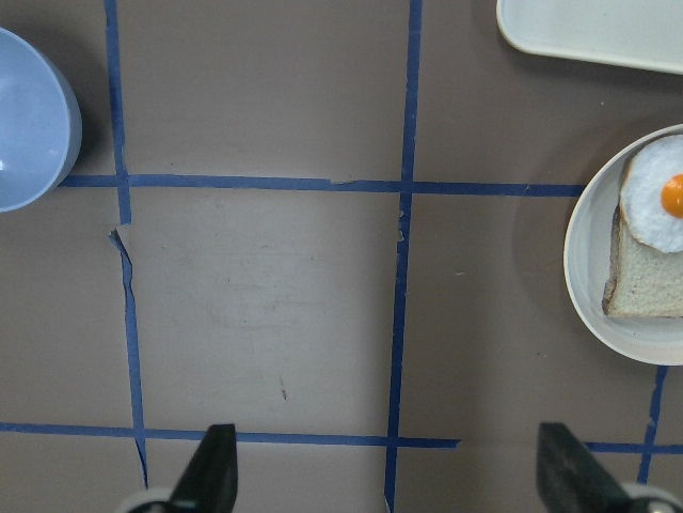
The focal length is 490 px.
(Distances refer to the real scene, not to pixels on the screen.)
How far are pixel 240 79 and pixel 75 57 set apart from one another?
5.29 inches

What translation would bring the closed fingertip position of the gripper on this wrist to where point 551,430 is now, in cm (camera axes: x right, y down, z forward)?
(4.6, -0.9, -2.1)

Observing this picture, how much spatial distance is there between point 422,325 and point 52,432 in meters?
0.363

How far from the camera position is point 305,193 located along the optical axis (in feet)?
1.369

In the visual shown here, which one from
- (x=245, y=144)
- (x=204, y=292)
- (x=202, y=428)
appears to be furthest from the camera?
(x=202, y=428)

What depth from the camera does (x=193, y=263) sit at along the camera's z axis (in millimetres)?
431

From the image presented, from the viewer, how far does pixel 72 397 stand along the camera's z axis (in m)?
0.460

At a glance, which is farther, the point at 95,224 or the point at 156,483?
the point at 156,483

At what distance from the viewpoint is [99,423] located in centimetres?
46.6

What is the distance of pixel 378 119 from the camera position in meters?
0.403

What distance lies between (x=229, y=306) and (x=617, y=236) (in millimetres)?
333

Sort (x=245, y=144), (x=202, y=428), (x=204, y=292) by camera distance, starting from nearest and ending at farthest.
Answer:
(x=245, y=144) → (x=204, y=292) → (x=202, y=428)

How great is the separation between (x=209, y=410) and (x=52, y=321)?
162mm

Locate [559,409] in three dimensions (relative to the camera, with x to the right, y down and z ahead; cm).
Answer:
(19.8, 13.9, 45.5)

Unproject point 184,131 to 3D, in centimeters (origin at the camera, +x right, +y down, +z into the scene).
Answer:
(-13.2, -10.4, 40.8)

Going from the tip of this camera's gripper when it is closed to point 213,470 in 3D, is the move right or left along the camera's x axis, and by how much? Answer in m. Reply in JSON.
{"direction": "left", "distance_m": 0.045}

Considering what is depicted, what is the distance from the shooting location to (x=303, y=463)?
18.54 inches

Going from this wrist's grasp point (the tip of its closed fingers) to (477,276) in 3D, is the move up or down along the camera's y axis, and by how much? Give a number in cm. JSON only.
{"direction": "up", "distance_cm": 4.2}

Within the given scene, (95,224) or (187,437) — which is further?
(187,437)

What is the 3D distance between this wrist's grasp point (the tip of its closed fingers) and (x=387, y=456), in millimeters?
335

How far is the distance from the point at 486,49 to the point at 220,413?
1.279 ft

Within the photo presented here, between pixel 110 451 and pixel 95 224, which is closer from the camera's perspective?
pixel 95 224

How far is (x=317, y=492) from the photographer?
477mm

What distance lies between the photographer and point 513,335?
0.440 m

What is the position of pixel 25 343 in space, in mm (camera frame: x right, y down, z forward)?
(-291, 77, 450)

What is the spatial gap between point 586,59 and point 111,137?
1.263ft

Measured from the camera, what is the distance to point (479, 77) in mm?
395
